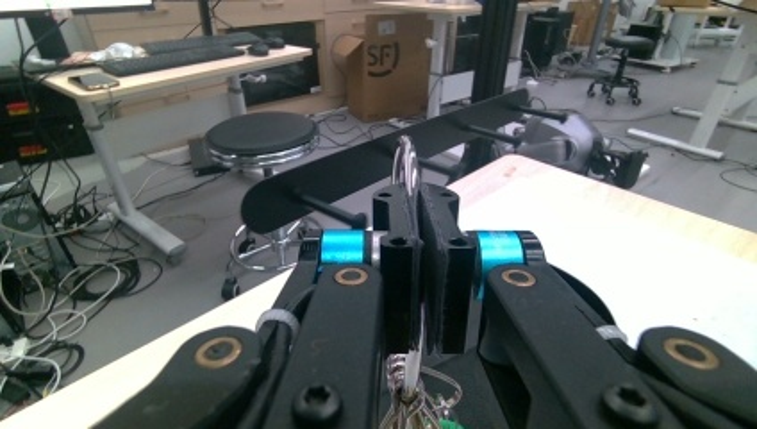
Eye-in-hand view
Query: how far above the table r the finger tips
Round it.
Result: The drop is 0.21 m.
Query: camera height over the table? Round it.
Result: The camera is at 0.27 m.
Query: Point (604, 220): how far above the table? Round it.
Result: It's 0.00 m up.
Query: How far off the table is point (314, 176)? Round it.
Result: It's 0.19 m up.
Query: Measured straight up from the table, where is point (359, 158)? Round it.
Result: It's 0.19 m up.
